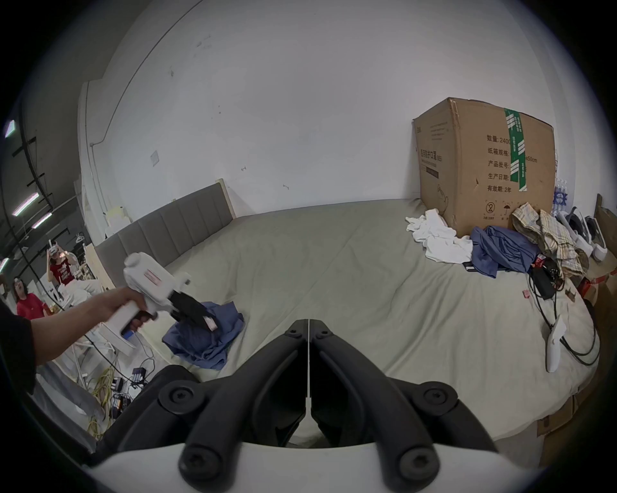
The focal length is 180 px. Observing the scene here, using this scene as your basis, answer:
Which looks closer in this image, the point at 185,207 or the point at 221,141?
the point at 185,207

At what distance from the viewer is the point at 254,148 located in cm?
121.5

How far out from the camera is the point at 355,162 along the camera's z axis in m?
1.05

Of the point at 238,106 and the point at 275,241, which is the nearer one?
the point at 275,241

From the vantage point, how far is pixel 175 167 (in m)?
1.54

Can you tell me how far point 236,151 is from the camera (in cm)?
126.8

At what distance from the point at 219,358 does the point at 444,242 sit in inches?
27.73

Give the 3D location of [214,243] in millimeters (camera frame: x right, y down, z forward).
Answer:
(-598, -25, 1069)

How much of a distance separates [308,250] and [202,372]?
21.21 inches

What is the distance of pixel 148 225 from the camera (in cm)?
83.6

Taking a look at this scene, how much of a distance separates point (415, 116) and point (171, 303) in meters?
1.35

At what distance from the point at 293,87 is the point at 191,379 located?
1.48 meters

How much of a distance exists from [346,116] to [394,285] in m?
1.02

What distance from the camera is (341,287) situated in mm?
481

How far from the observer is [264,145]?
1.18m

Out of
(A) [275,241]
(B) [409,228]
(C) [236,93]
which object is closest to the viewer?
(B) [409,228]

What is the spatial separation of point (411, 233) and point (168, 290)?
0.78 metres

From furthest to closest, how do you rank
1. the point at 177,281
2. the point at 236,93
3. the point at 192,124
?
the point at 192,124 > the point at 236,93 > the point at 177,281

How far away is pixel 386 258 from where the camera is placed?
0.55 m

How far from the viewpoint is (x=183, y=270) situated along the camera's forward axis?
2.686ft

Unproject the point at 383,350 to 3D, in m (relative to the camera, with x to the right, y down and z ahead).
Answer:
(0.144, 0.198, 0.296)

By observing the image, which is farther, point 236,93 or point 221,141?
point 221,141

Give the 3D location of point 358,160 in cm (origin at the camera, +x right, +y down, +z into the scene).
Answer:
(31.3, -54.5, 104.4)
